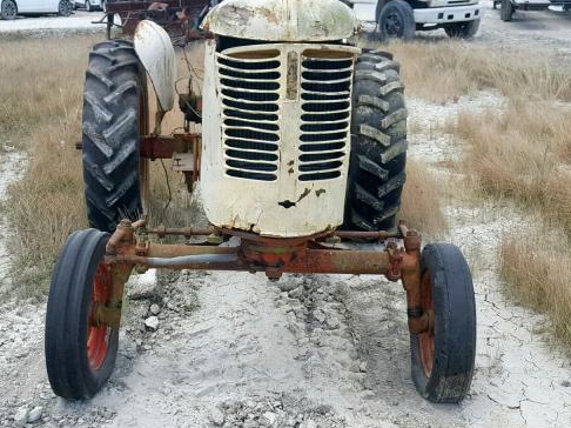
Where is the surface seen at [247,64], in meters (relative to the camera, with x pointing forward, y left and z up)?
(3.27, 0.16, 0.62)

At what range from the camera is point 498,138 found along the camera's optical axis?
25.8 ft

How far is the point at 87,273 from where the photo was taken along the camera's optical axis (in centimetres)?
359

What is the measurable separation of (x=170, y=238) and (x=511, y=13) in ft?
63.1

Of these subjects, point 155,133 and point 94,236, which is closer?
point 94,236

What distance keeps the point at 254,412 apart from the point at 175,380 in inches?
20.0

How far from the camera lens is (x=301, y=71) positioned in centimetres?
325

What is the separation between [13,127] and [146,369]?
5897 millimetres

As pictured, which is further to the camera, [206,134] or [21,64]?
[21,64]

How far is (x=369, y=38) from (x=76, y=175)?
11.3m

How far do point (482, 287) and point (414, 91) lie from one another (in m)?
6.10

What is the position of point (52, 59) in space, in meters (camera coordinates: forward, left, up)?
(13.76, 4.11, 2.72)

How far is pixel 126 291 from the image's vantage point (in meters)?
4.86

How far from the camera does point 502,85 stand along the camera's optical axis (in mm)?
10737

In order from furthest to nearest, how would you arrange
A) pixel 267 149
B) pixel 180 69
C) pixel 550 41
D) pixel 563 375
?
pixel 550 41, pixel 180 69, pixel 563 375, pixel 267 149

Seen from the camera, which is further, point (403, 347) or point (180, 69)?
point (180, 69)

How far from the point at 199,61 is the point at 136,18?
3.30 meters

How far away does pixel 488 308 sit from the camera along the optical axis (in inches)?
190

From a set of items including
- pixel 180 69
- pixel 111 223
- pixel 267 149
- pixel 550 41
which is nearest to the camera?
pixel 267 149

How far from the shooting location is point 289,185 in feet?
11.0

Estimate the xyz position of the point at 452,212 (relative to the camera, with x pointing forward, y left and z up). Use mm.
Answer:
(6380, -1348, 14)

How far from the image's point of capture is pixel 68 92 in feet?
34.6

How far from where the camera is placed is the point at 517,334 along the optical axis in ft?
14.7
